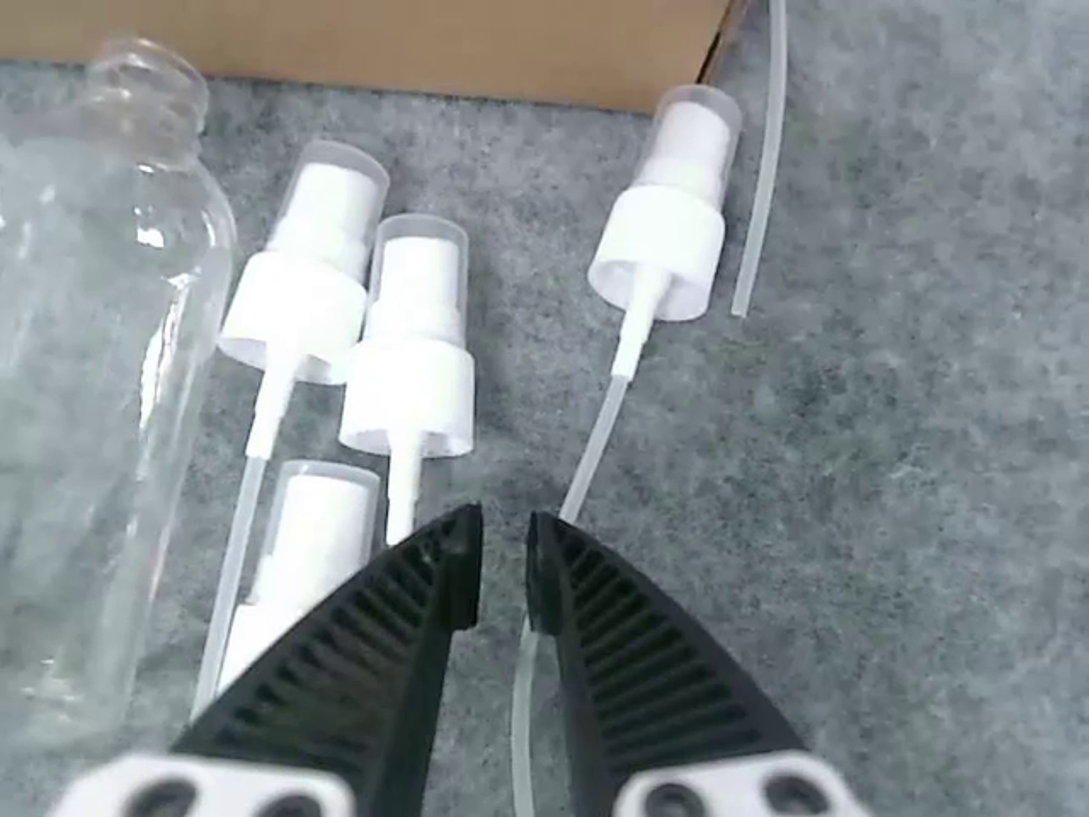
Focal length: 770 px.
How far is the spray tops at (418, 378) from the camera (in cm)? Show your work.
True size ≈ 2.2 cm
Endpoints: (348, 371), (473, 385)
Size in pixels = √((473 − 348)² + (385 − 371)²) = 126 px
Distance = focal length × true size / size in pixels = 770 × 2.2 / 126 = 13.4 cm
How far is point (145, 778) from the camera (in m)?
0.072
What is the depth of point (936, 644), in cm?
14.5
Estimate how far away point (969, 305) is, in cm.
15.6
